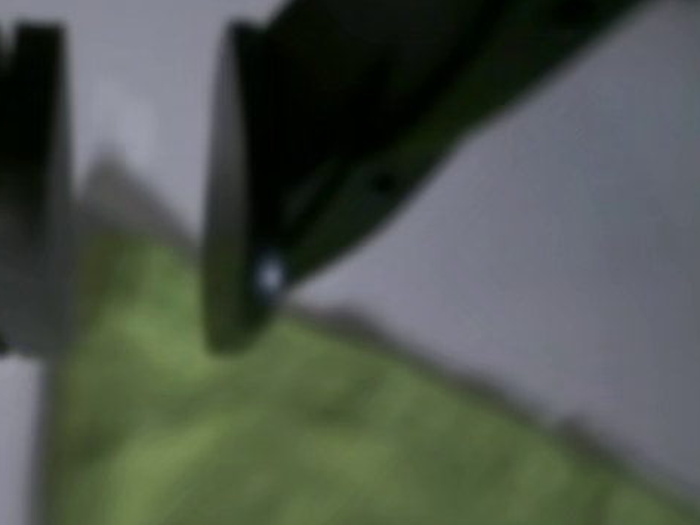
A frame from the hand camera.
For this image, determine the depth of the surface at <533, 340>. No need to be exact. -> 316 mm from the camera.
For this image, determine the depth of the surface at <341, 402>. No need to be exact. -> 229 mm from the camera.
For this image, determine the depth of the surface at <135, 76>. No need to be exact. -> 196 mm from the camera.
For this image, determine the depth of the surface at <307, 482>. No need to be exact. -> 212 mm from the camera.
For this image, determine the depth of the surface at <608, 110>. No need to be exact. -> 427 mm from the camera.
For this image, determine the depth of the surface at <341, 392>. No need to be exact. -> 230 mm from the camera.
